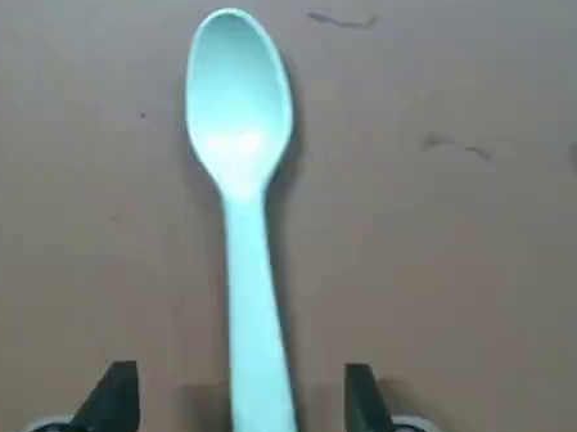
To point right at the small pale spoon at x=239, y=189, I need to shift 0 cm to the left and 6 cm up.
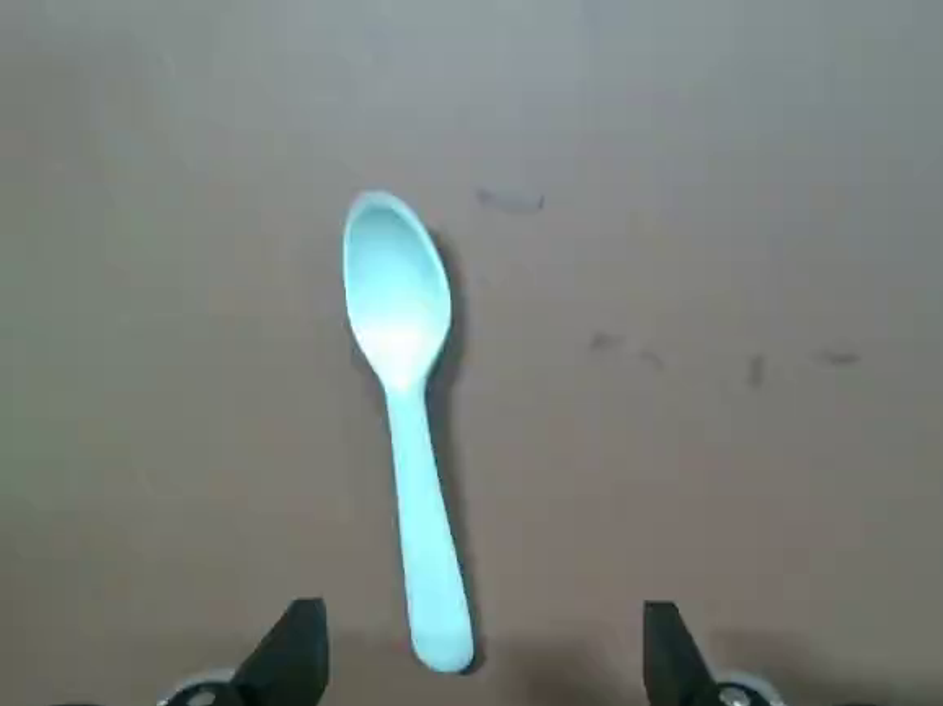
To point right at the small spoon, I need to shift 3 cm to the left and 4 cm up.
